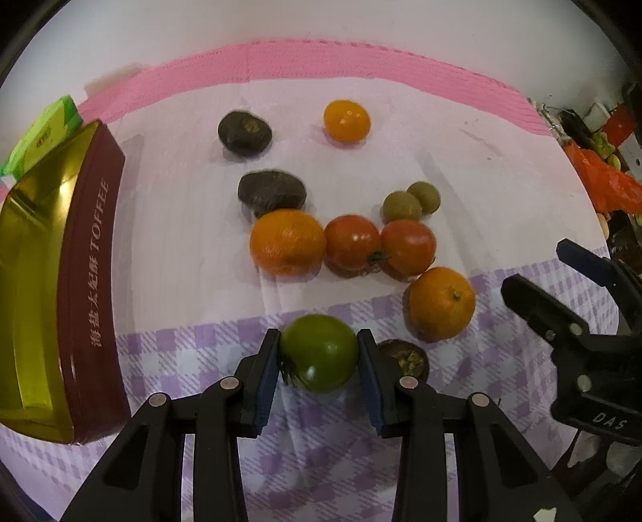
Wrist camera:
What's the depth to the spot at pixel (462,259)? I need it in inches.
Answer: It's roughly 6.2 in from the lens.
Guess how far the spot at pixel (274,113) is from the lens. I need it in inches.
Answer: Close to 7.3 in.
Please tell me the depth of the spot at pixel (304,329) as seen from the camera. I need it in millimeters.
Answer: It's roughly 105 mm from the lens.
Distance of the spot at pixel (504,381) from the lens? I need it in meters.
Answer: It's 0.132 m away.
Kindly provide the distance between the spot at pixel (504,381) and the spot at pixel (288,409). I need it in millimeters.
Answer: 155 mm
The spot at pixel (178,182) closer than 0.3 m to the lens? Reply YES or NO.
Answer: YES
